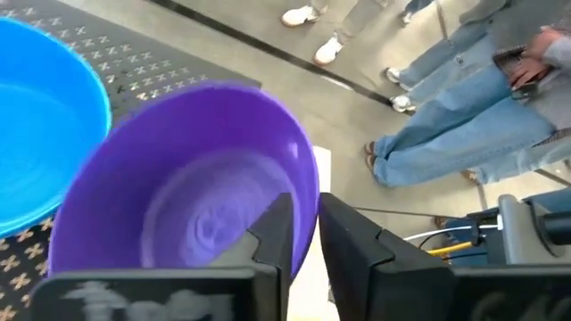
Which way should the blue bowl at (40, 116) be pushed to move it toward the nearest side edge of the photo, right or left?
Left.
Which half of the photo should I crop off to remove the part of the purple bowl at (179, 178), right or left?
Left.
